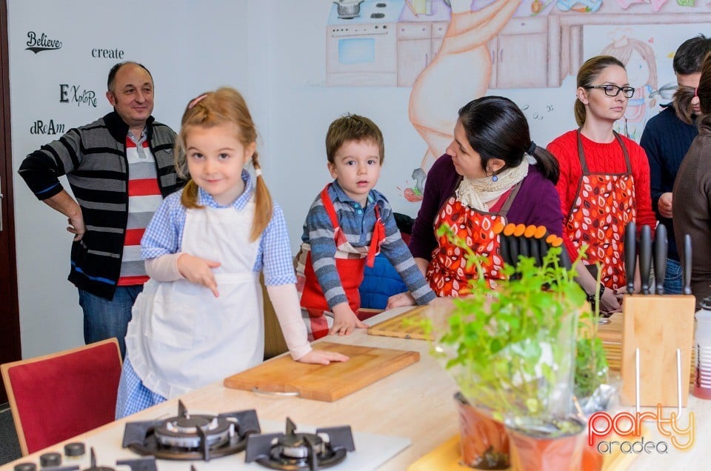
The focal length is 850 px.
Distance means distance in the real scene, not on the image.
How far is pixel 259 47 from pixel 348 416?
4047 mm

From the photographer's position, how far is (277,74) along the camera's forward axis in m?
5.27

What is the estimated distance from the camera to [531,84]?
457 cm

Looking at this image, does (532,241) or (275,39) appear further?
(275,39)

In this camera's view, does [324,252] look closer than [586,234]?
Yes

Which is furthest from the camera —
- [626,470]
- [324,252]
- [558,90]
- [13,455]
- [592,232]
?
[558,90]

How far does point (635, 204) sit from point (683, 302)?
1.54m

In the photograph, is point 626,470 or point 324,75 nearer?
point 626,470

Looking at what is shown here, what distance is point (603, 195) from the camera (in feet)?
9.43

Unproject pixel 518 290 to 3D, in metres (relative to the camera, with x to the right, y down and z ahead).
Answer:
(0.21, 0.07, 1.08)

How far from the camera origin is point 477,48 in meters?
4.70

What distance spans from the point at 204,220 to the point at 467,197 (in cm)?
86

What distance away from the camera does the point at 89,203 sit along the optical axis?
11.2ft

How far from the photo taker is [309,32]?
202 inches

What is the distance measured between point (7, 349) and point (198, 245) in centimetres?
258

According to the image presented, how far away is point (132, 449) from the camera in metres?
1.31

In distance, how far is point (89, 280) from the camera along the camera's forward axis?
11.1 ft

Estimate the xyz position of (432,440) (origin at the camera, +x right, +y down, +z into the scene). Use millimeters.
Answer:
(126, 336, 1386)

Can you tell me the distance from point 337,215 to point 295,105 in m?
2.86

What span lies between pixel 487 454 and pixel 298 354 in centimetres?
71

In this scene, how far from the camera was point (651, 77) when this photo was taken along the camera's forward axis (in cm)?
430

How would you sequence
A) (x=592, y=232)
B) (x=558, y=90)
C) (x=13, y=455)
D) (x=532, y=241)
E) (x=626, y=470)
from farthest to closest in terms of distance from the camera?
1. (x=558, y=90)
2. (x=13, y=455)
3. (x=592, y=232)
4. (x=532, y=241)
5. (x=626, y=470)

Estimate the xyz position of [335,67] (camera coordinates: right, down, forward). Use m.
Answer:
(-0.12, -1.01, 5.09)
